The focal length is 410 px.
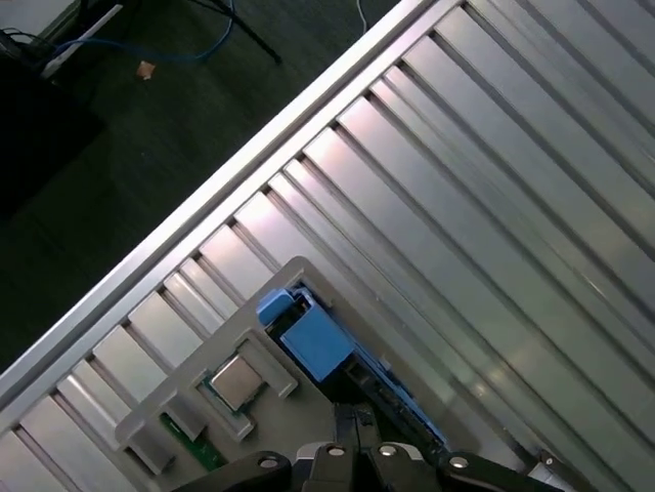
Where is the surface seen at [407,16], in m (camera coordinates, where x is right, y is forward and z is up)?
(0.070, 0.350, 0.203)

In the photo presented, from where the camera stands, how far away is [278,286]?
325mm

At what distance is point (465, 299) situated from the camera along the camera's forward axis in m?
0.336

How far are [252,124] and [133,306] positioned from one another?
3.104 ft

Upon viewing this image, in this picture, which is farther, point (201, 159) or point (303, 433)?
point (201, 159)

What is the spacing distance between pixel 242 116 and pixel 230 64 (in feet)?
0.547

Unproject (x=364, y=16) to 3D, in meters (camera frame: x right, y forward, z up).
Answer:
(0.113, 1.217, 0.707)

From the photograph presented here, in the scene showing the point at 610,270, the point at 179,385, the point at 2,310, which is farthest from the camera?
the point at 2,310

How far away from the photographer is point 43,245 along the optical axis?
114.9 cm

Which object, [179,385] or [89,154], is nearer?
[179,385]

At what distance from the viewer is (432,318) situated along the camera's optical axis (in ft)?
1.098

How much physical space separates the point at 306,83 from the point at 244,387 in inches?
41.91

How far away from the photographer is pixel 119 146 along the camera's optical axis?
117.1cm

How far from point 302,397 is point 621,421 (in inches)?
10.47

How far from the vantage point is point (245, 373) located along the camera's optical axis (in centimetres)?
31.3

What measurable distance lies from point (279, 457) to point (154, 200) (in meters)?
1.175

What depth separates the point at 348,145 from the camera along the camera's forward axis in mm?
345

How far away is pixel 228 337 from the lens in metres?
0.321

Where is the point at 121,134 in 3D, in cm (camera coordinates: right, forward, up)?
(-60.3, 117.3, 33.8)

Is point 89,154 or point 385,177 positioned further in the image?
point 89,154

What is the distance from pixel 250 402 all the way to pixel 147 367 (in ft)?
0.290

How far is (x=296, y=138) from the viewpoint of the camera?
34.2 centimetres

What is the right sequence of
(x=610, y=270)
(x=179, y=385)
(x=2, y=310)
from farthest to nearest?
(x=2, y=310) > (x=610, y=270) > (x=179, y=385)
